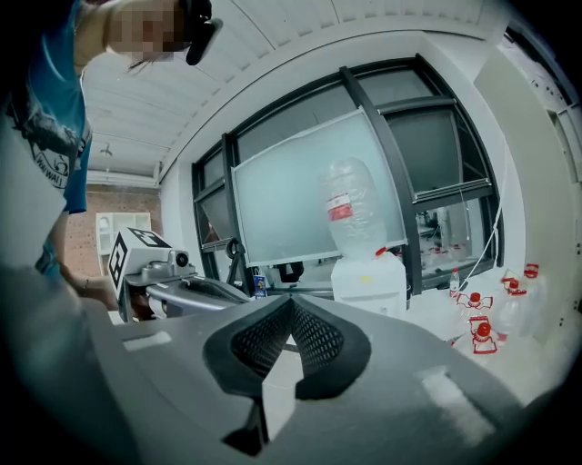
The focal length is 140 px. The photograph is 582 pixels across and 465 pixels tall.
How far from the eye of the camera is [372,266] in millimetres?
490

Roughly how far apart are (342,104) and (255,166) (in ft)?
3.631

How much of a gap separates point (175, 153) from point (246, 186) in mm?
1512

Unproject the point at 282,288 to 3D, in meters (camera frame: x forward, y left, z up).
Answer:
(1.492, 0.103, -0.702)

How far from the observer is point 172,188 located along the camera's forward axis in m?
1.796

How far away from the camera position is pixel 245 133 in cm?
156.2

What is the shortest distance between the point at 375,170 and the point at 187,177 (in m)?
2.528

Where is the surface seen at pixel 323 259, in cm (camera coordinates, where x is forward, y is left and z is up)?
(129.6, -31.0, -31.3)

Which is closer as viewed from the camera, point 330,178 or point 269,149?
point 330,178

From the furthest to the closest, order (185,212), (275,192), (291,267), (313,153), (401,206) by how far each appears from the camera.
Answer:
(185,212) > (291,267) > (275,192) > (313,153) > (401,206)

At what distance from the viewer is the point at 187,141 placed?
57.45 inches

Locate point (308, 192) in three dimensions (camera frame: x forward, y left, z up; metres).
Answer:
(1.192, -0.154, 0.304)

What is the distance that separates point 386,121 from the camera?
2.640ft

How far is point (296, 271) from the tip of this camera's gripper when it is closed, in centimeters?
145.2

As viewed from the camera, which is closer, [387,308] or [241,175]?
[387,308]

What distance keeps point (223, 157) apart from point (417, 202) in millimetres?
2056

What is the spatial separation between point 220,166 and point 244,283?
5.371 ft

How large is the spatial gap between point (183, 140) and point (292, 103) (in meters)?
1.613

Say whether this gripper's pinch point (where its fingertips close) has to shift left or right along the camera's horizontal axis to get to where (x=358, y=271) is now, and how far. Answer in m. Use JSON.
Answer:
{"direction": "right", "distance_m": 0.273}

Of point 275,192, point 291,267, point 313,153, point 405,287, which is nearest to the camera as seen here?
point 405,287

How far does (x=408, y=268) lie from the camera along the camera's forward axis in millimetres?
838

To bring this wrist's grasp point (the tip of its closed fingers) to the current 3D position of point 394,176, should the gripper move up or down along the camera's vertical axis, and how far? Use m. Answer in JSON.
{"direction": "up", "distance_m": 0.418}

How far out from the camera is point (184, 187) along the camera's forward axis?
178.2 cm

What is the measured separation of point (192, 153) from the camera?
1.706 m

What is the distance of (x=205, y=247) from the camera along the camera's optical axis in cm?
184.0

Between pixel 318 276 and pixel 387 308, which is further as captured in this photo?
pixel 318 276

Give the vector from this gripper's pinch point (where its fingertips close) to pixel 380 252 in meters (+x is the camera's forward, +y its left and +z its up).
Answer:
(0.405, -0.380, -0.055)
